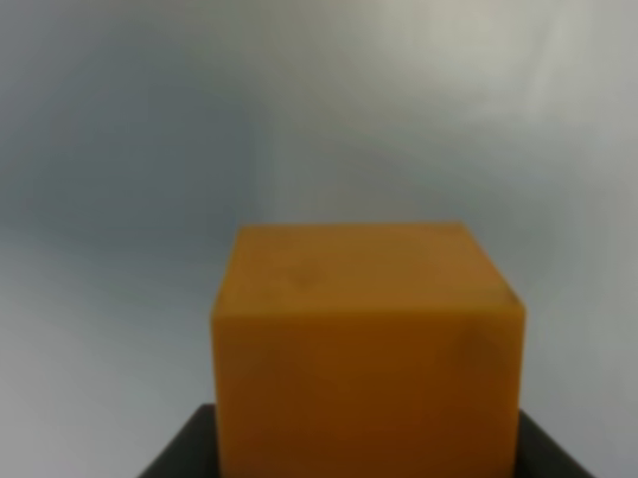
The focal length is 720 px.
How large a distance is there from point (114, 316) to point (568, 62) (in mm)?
131

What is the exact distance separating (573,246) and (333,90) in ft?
0.237

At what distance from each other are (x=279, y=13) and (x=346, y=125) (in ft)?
0.096

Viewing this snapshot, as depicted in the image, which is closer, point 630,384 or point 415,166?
point 415,166

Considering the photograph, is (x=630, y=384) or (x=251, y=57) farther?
(x=630, y=384)

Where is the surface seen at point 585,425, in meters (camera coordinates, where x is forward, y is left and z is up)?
(0.205, -0.076, -0.053)

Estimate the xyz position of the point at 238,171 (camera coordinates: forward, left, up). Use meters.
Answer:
(0.177, 0.020, 0.017)

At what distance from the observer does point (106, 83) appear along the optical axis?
0.169 metres

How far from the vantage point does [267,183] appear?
0.584 ft

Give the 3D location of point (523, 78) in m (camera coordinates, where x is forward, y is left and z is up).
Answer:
(0.165, -0.047, 0.036)

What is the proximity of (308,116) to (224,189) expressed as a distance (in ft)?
0.092

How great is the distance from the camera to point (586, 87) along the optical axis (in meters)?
0.165

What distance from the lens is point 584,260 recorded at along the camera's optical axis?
0.183 metres

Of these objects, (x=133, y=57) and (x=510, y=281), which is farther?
(x=510, y=281)

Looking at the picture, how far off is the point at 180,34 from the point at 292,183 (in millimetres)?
42

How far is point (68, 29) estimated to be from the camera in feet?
0.539

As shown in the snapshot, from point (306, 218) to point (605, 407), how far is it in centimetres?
10.1

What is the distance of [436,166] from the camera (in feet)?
0.572

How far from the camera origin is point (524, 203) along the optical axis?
0.178m

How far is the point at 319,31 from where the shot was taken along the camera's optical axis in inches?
6.40

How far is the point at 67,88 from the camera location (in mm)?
170
